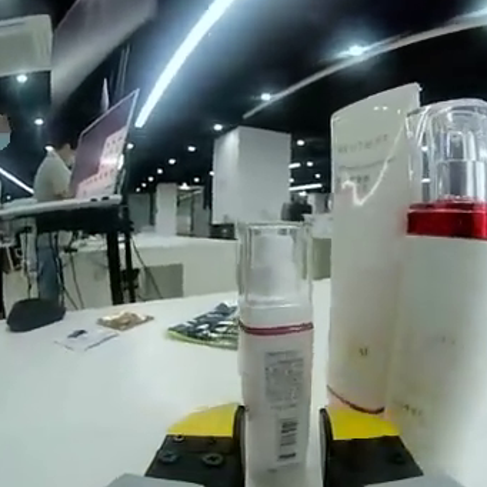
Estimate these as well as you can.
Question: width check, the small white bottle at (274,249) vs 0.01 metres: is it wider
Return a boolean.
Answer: true

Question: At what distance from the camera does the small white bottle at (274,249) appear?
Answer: approx. 0.108 metres

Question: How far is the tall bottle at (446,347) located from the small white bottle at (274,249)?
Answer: approx. 0.070 metres

